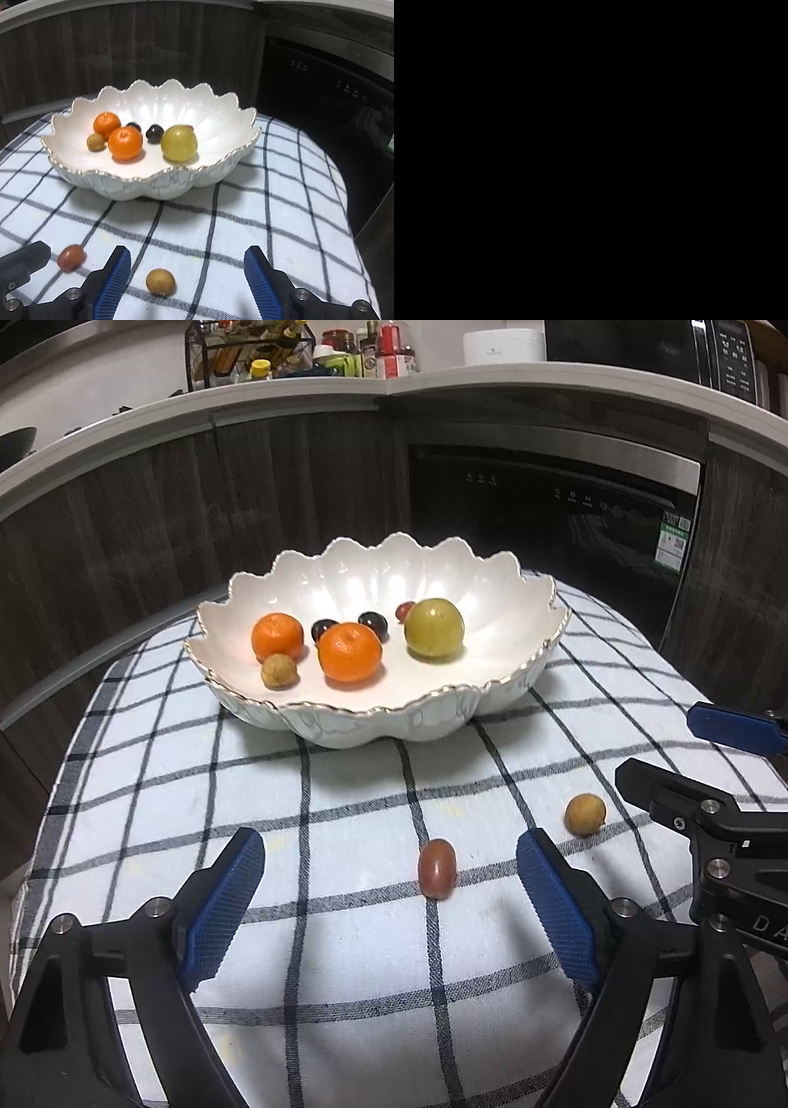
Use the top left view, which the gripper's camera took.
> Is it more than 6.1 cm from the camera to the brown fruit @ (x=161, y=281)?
Yes.
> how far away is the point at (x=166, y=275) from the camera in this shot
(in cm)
About 15.4 cm.
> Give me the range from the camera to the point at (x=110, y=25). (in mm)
About 586 mm.
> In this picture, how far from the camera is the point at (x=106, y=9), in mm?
About 548 mm.
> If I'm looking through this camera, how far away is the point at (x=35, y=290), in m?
About 0.136 m.
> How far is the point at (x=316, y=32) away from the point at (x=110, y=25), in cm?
About 59.9 cm.
